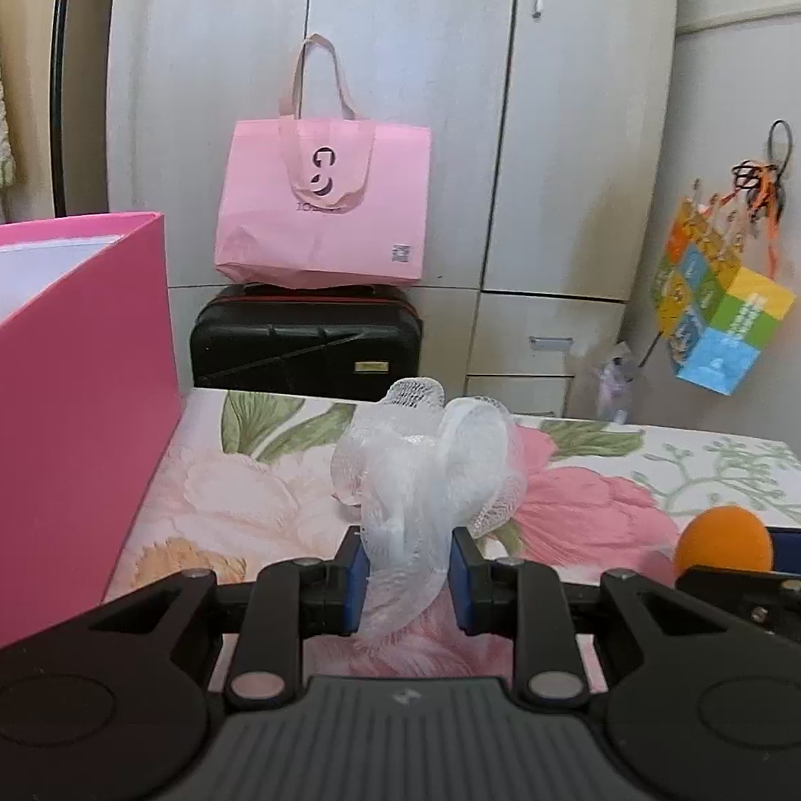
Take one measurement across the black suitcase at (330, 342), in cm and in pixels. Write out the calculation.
True size ≈ 34.2 cm
Edge pixels: (190, 341), (420, 343)
Apparent size = √((420 − 190)² + (343 − 341)²) = 230 px
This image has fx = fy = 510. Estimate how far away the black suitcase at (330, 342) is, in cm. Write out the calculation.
Depth = focal length × true size / apparent size = 510 × 34.2 / 230 = 75.8 cm
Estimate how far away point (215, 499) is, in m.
0.211
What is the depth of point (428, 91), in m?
0.725
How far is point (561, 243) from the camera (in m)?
0.914
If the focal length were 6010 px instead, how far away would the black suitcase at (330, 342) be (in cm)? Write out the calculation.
Depth = focal length × true size / apparent size = 6010 × 34.2 / 230 = 893.7 cm
